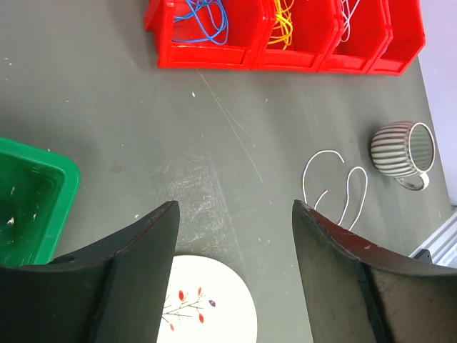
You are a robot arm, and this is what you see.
The remaining forward travel before the fingers are even with the red tray at <248, 17> is twenty-six centimetres.
To line the gripper up with the ribbed grey mug, it needs to move twenty-eight centimetres to the right.
Straight-line range from the fingertips to the green bin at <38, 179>: twenty centimetres.
